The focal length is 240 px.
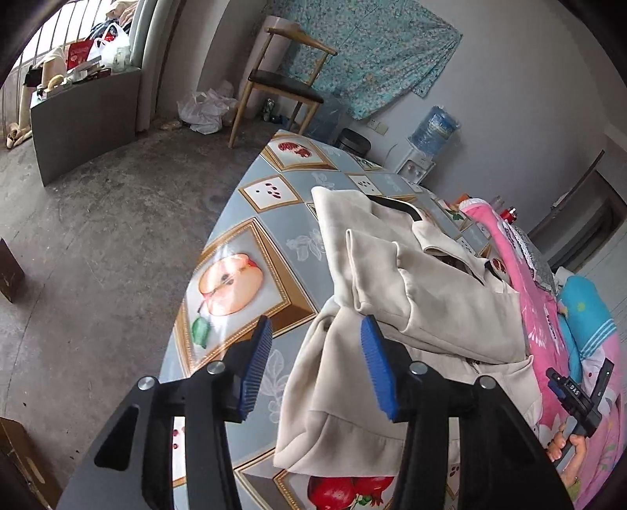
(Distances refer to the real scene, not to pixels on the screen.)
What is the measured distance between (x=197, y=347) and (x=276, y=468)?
0.114 metres

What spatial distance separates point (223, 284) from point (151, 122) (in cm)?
142.9

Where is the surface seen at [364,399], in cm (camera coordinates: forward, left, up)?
(16.5, -3.9, -10.5)

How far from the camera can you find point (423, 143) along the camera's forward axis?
59.61 inches

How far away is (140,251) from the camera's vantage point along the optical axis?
615 mm

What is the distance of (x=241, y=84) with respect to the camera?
1.218m

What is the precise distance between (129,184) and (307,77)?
1382 mm

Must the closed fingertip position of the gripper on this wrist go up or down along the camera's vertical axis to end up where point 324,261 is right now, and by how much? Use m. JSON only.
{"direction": "up", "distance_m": 0.038}

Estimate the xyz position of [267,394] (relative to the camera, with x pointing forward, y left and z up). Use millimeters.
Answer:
(156, 34, -95)

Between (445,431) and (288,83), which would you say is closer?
(445,431)

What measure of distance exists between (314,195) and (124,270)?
0.629 metres

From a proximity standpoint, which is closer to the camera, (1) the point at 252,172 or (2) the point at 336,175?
(1) the point at 252,172

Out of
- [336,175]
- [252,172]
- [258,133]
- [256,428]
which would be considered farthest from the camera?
[258,133]

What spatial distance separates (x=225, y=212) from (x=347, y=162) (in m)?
0.285

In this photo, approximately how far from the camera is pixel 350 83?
137.9cm

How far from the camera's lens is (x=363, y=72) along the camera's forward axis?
1.303 m

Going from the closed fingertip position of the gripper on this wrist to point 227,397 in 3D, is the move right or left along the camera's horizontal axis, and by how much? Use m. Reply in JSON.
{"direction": "left", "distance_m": 0.027}

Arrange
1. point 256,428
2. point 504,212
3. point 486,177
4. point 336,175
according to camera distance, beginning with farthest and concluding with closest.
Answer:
1. point 486,177
2. point 504,212
3. point 336,175
4. point 256,428

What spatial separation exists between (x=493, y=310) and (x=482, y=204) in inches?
24.28

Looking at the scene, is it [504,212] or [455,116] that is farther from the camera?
[455,116]

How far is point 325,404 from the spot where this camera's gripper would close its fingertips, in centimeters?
6.7

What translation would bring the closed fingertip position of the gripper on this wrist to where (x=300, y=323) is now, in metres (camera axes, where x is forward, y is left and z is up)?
(0.071, 0.011, -0.016)

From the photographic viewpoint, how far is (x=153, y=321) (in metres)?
0.529

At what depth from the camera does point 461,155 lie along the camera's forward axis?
5.451 feet

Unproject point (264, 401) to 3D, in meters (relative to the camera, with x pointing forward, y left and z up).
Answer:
(0.152, 0.036, -0.099)

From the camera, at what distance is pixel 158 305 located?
1.838ft

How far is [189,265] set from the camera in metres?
0.675
